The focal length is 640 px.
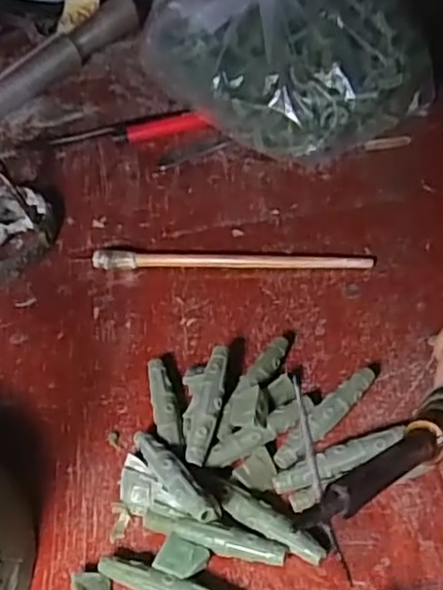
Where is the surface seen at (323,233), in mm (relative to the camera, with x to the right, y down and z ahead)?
(53, -30, 338)

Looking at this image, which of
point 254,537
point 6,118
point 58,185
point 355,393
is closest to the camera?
point 254,537

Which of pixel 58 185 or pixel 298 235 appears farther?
pixel 58 185

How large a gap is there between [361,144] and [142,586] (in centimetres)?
27.2

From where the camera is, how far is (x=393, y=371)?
27.4 cm

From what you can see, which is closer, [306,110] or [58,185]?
[306,110]

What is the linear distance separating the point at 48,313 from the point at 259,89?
16.2cm

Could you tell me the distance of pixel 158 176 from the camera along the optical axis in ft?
1.265

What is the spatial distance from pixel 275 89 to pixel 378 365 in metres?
0.159

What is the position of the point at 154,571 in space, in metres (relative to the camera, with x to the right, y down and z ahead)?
(-0.024, 0.099, 0.216)

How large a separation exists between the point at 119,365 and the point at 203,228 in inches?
3.73

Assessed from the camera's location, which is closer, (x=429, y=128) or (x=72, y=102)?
(x=429, y=128)

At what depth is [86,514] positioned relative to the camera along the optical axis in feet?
0.812

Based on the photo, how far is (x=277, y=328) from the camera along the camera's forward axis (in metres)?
0.300

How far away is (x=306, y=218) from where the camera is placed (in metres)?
0.348

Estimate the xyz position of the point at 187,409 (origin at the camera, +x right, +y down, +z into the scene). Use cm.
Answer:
(-1.4, 4.9, 26.4)

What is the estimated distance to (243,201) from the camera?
1.194 feet

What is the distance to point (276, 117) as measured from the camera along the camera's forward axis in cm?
36.0

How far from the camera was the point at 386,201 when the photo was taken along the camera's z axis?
34.9 cm

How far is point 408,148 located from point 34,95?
24.8cm

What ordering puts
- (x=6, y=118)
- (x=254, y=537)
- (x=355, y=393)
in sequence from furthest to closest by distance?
(x=6, y=118) > (x=355, y=393) > (x=254, y=537)

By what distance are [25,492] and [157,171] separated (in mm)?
205

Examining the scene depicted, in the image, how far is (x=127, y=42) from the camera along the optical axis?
0.494 m
